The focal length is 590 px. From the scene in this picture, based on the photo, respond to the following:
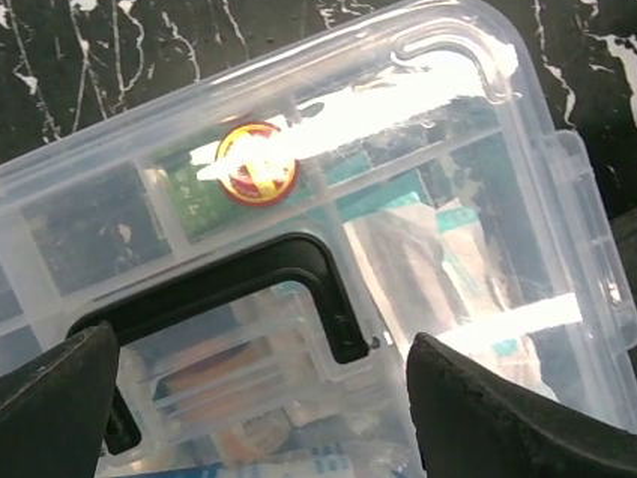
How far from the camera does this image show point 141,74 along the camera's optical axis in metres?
0.275

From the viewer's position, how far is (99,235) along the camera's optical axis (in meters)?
0.156

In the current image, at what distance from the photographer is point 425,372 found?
0.430 feet

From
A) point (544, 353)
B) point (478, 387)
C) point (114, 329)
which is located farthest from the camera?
point (544, 353)

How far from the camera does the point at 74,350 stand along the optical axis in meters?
0.119

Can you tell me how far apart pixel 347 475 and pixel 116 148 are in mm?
112

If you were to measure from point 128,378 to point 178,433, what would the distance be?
22 millimetres

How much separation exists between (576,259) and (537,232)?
0.015m

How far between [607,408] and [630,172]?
6.61 inches

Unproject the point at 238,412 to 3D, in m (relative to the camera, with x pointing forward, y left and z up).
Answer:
(0.163, 0.023, -0.049)

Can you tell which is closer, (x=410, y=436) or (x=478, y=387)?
(x=478, y=387)

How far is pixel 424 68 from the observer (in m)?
0.165

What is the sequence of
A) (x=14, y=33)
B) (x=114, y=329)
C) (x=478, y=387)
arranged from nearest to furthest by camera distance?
(x=478, y=387) → (x=114, y=329) → (x=14, y=33)

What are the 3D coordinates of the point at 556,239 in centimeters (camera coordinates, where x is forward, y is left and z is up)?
(17.3, -6.7, 0.0)

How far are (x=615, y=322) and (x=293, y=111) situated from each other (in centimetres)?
11.2

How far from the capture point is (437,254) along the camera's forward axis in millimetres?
168

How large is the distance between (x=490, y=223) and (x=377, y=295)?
0.038 m

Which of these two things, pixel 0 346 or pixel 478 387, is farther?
pixel 0 346

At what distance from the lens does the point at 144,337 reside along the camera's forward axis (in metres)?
0.156

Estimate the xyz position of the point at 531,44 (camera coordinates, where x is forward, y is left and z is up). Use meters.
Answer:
(0.297, -0.102, 0.093)

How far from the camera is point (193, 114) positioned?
15.8 cm

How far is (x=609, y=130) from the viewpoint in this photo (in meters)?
0.306

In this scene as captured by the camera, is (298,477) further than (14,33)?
No
